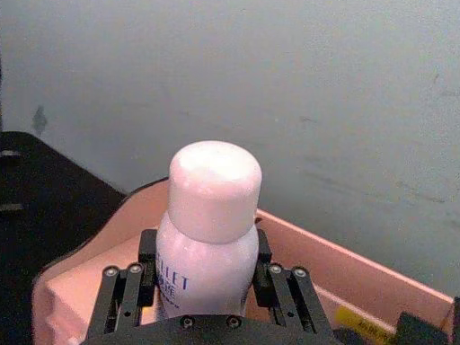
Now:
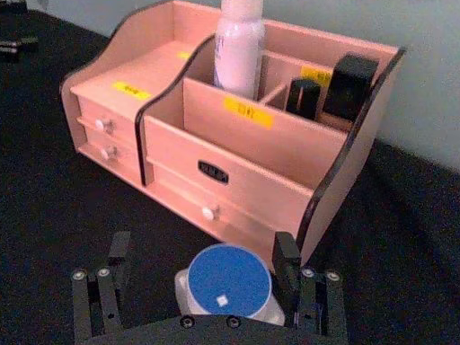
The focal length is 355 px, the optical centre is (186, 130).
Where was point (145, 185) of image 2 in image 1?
out of view
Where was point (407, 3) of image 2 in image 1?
[444, 227]
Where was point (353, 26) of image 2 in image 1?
[379, 236]
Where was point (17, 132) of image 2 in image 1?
out of view
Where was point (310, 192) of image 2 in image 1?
out of view
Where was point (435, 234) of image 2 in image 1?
out of view
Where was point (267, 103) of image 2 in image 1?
out of view
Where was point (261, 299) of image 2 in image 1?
out of view
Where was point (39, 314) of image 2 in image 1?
out of view
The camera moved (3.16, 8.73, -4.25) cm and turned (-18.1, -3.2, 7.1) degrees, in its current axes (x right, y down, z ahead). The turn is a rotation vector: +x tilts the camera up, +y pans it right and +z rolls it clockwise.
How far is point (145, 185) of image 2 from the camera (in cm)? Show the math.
In image 1: out of view, so can't triangulate
Depth ≈ 36.0 cm
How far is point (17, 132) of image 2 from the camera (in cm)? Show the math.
In image 1: out of view, so can't triangulate
Depth ≈ 45.4 cm
